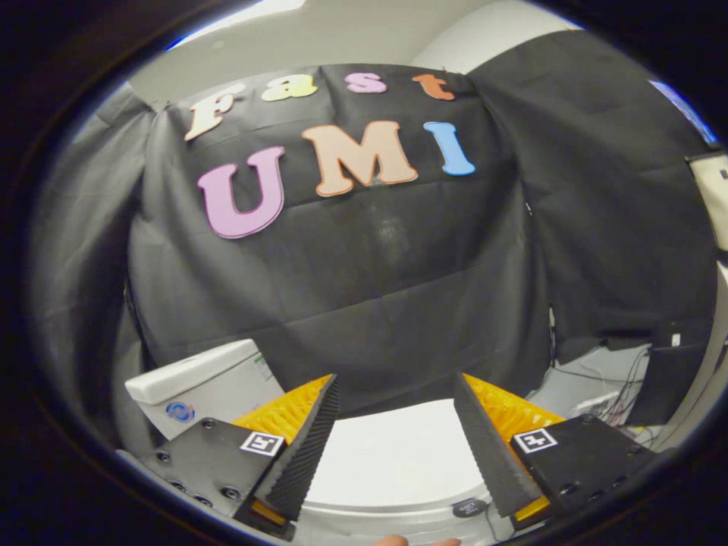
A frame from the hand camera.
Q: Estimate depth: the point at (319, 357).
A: about 722 millimeters
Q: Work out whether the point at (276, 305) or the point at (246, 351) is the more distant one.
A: the point at (276, 305)
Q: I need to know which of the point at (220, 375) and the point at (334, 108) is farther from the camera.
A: the point at (334, 108)
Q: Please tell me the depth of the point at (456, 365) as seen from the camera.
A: about 780 millimeters
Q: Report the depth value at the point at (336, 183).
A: about 728 millimeters
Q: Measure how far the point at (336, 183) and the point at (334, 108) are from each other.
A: about 386 millimeters
